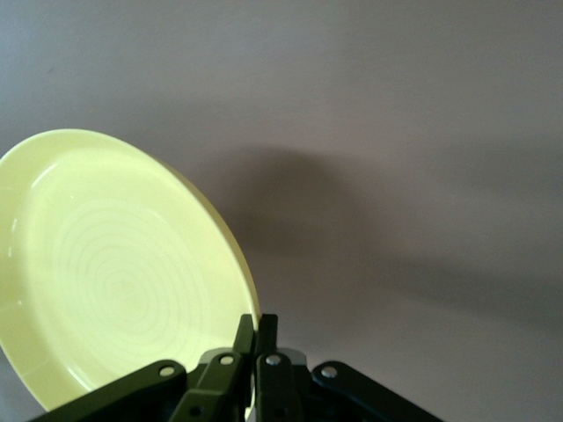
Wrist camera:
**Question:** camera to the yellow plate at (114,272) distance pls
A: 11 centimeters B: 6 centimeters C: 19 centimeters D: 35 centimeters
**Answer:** C: 19 centimeters

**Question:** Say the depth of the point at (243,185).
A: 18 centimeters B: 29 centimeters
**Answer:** B: 29 centimeters

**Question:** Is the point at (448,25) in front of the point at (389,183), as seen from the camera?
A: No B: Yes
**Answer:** B: Yes

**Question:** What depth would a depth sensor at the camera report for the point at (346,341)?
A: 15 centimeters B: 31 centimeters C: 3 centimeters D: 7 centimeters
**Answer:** B: 31 centimeters

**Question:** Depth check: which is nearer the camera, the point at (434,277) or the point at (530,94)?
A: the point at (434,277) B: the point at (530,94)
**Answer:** B: the point at (530,94)

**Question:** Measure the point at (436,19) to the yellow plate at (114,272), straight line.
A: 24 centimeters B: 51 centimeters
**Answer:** A: 24 centimeters

